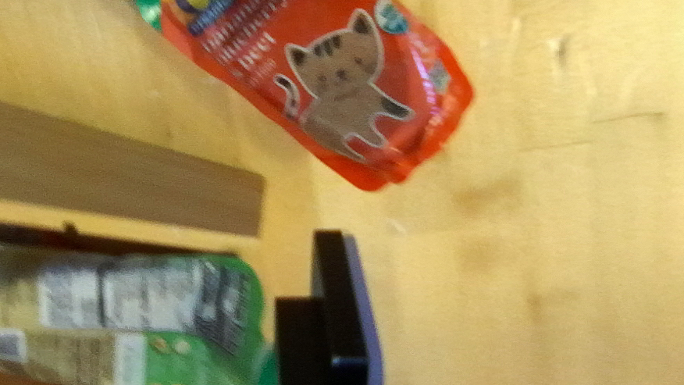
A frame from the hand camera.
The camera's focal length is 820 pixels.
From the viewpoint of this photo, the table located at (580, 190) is 352 mm away.
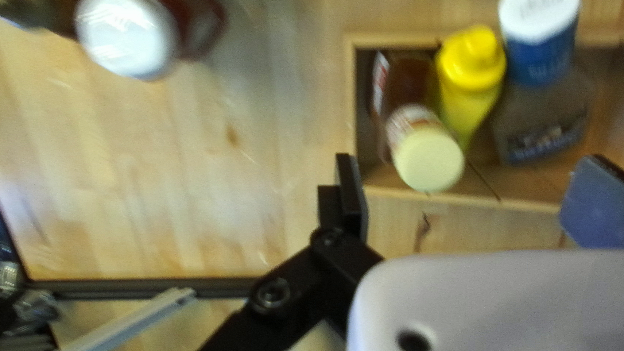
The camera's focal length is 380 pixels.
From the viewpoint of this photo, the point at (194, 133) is 428 mm away.
